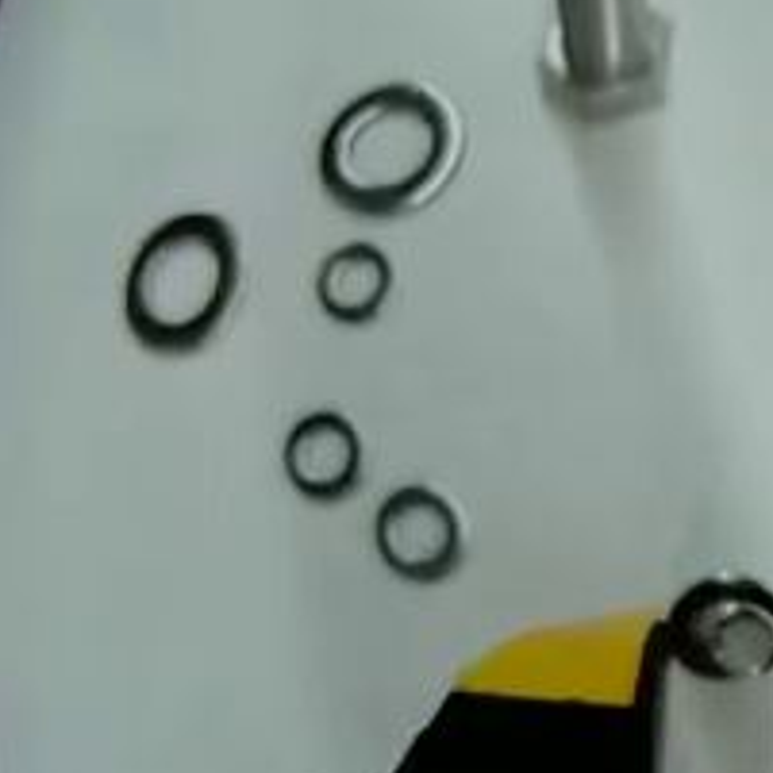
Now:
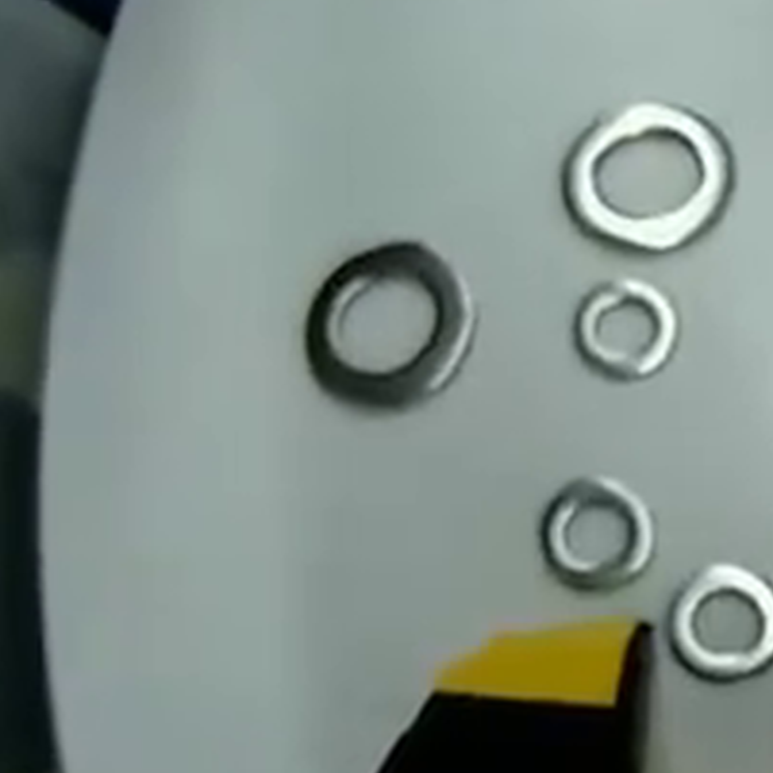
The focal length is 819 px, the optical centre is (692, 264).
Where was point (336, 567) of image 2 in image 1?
[145, 483]
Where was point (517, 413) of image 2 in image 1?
[276, 356]
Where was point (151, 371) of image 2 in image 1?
[17, 327]
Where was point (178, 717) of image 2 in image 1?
[39, 611]
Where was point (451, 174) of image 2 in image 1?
[242, 151]
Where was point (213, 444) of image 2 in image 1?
[61, 386]
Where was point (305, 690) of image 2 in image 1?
[125, 584]
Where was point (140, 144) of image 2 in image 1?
[11, 129]
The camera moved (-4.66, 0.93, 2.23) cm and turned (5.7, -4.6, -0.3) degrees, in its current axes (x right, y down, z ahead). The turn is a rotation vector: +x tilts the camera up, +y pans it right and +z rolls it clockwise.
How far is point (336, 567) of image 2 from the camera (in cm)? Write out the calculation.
Same point in image 1: (145, 483)
Lens distortion: too large to triangulate
Estimated depth ≈ 13.0 cm
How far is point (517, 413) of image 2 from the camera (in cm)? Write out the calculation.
Same point in image 1: (276, 356)
Lens distortion: too large to triangulate
Estimated depth ≈ 14.4 cm
